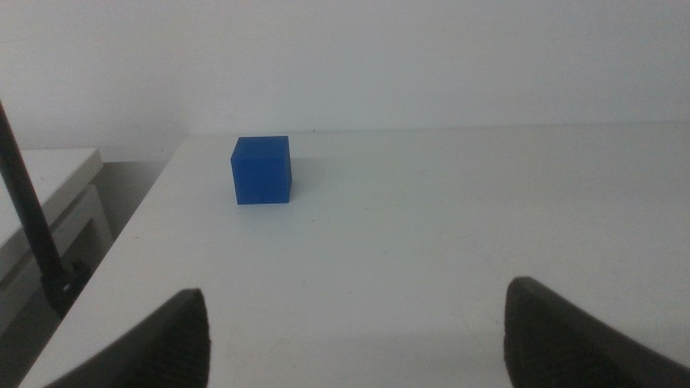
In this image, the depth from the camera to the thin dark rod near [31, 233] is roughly 17.7 in.
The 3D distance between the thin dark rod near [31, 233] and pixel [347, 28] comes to 15.7 in.
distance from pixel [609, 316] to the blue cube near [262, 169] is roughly 12.4 in
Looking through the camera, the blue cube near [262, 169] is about 18.5 in away.
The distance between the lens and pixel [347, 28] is 23.2 in.
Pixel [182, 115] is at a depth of 25.5 in.
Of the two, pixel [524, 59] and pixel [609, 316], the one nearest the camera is pixel [609, 316].
